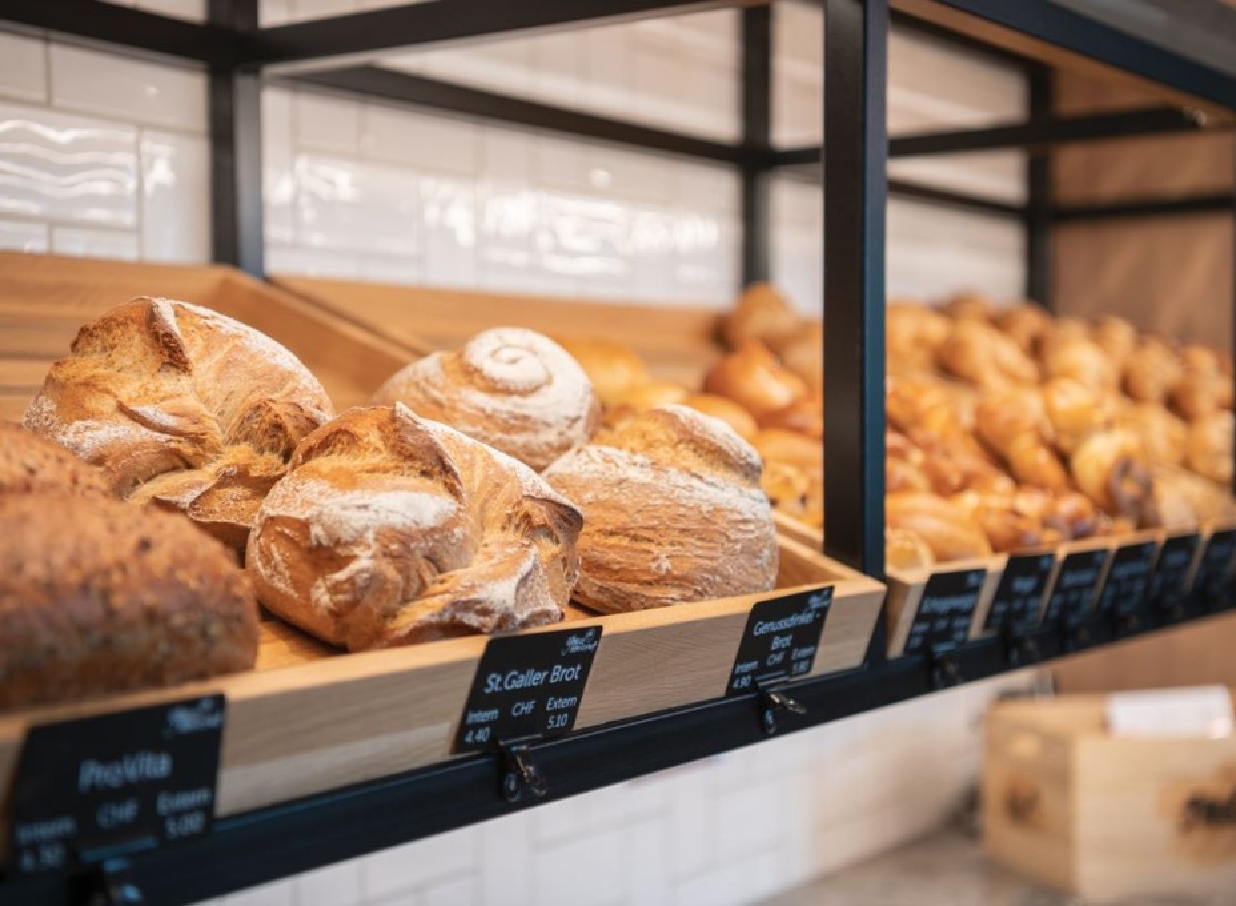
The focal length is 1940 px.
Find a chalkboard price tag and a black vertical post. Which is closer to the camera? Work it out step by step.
Chalkboard price tag: pixel (116, 784), depth ≈ 92.3 cm
Black vertical post: pixel (1039, 196), depth ≈ 286.1 cm
Compare the depths: 92.3 < 286.1
Answer: chalkboard price tag
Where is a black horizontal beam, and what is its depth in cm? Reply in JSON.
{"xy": [506, 109], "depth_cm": 185.9}
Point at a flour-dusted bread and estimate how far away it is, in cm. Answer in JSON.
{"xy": [412, 536], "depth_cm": 103.8}
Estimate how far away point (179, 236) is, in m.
1.585
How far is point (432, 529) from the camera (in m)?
1.045
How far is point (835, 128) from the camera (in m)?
1.285
